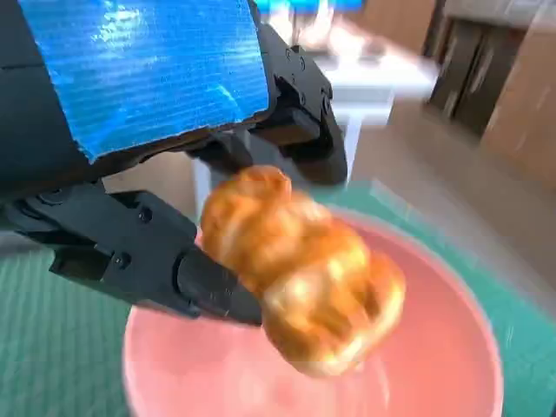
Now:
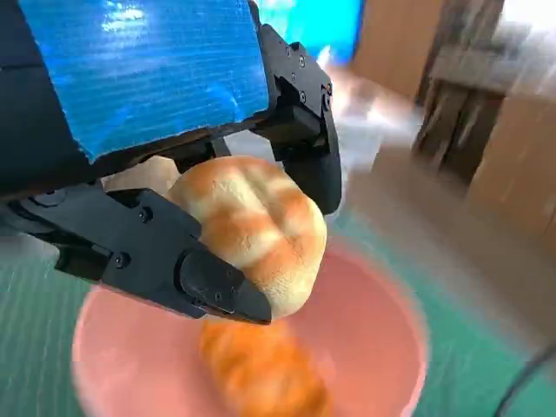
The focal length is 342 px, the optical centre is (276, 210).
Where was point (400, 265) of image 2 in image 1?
[427, 236]
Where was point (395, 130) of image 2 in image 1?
[411, 84]
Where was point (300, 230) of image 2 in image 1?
moved
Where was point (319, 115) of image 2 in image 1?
on the gripper
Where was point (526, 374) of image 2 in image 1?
out of view
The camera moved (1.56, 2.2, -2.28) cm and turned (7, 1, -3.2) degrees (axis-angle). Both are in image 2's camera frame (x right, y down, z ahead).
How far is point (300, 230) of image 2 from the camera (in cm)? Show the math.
In image 1: it moved, so can't triangulate
Depth by eye ≈ 12.9 cm
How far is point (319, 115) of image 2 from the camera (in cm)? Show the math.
In image 1: it moves with the camera, so can't triangulate
Depth by eye ≈ 13.2 cm
